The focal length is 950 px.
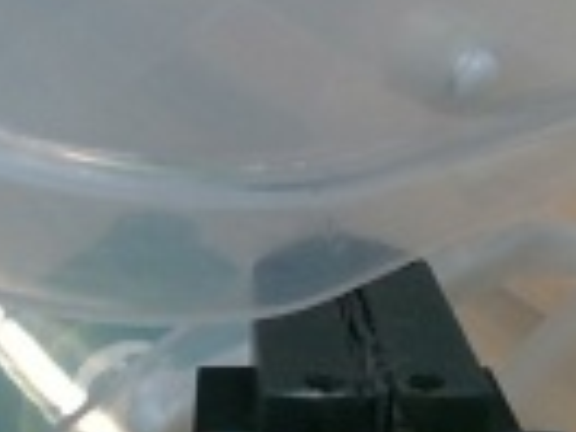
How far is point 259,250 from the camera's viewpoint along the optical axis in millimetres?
114

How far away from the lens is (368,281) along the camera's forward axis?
0.389ft

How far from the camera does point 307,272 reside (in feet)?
0.375

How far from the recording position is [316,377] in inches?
3.39
